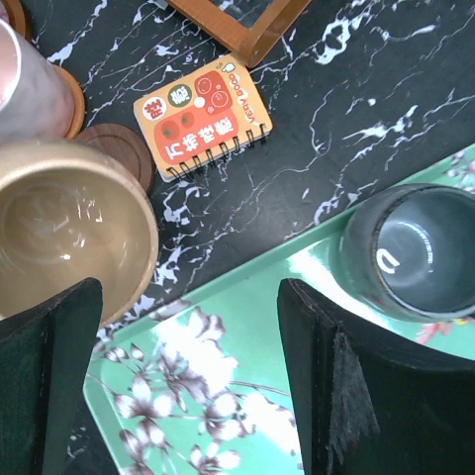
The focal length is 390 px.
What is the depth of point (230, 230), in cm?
34.3
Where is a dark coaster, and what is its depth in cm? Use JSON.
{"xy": [114, 139], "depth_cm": 35.4}
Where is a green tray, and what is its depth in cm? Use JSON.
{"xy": [186, 386], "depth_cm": 34.0}
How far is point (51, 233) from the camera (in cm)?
21.6
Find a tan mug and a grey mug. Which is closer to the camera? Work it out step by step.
Tan mug: pixel (49, 215), depth ≈ 21.3 cm
Grey mug: pixel (424, 247), depth ≈ 30.7 cm
Compare the depths: 21.3 < 30.7
Closer to the camera: tan mug
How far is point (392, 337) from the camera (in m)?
0.088
